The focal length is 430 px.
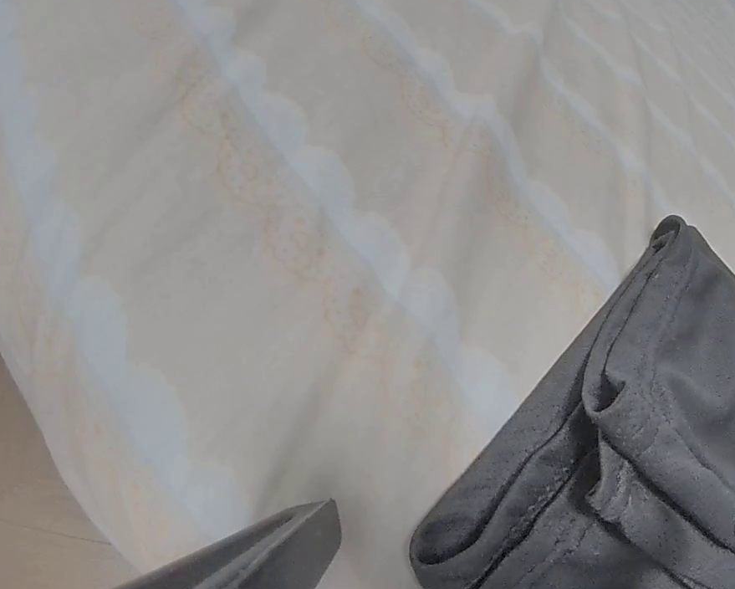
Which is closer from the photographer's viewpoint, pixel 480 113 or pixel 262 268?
pixel 262 268

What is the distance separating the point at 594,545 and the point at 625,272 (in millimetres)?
109

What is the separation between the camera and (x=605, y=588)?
9.1 cm

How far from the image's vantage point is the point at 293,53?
16.4cm

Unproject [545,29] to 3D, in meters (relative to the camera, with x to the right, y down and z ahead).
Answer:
(0.097, -0.165, 0.225)

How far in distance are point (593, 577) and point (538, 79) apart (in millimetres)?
217

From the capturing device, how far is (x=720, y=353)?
0.126 metres

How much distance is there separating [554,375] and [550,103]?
141 millimetres

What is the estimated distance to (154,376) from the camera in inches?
4.21

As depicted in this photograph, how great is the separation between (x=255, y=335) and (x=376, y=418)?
0.037 metres

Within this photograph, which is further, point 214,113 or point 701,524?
point 214,113

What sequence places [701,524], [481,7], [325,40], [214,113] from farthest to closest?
1. [481,7]
2. [325,40]
3. [214,113]
4. [701,524]

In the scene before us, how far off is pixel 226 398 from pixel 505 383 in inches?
2.99

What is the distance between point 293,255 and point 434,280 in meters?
0.042

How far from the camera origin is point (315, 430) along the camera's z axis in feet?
0.351

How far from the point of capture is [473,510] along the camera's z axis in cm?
9.9

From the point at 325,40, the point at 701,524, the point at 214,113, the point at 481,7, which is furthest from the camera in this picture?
the point at 481,7

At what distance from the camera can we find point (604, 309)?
14.2 centimetres

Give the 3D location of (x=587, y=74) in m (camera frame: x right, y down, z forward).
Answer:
(0.119, -0.132, 0.214)

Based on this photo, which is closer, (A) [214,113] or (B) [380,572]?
(B) [380,572]

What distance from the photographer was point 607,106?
205mm

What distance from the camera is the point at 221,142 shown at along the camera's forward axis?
13.8 centimetres

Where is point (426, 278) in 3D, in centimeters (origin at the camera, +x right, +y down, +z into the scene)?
(1.7, -0.5, 13.3)
